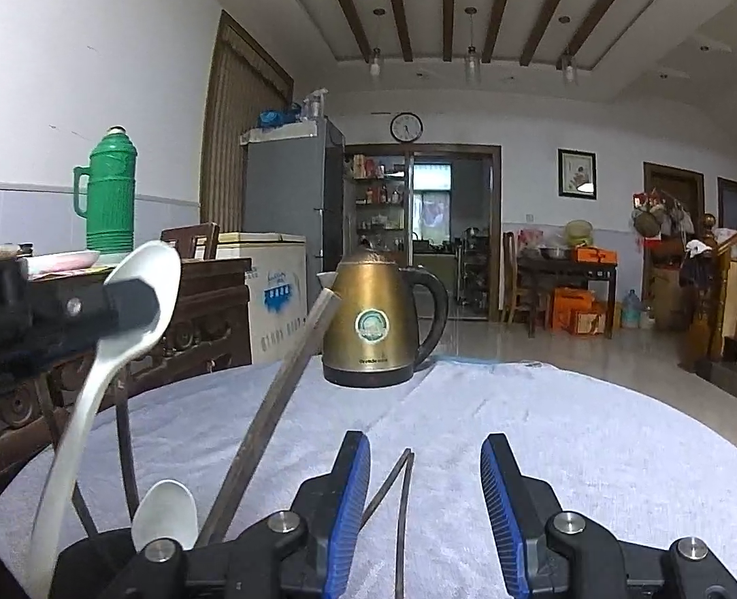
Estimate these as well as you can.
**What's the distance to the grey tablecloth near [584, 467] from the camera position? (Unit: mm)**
366 mm

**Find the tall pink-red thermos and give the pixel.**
I don't see the tall pink-red thermos anywhere in the frame.

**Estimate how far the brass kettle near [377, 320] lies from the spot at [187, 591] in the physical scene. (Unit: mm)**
597 mm

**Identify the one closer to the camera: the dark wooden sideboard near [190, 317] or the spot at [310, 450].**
the spot at [310, 450]

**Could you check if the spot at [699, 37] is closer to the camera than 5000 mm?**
yes

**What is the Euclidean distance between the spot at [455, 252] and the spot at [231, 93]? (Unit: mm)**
3189 mm

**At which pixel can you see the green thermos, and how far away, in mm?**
[108, 201], 822 mm

